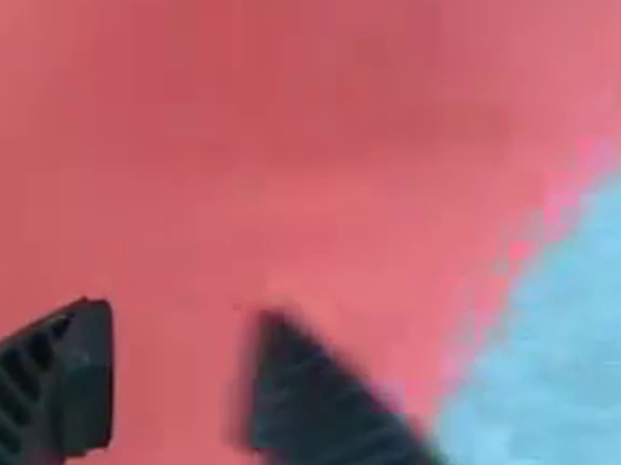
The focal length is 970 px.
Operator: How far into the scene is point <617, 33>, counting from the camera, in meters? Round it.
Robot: 0.21 m
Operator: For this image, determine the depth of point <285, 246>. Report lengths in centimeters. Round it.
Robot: 20 cm
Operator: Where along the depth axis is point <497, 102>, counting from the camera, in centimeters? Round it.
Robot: 21 cm
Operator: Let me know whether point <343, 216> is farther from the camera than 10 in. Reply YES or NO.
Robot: NO
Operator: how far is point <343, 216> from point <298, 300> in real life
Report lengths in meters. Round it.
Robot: 0.02 m
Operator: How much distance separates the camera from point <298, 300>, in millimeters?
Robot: 202 mm
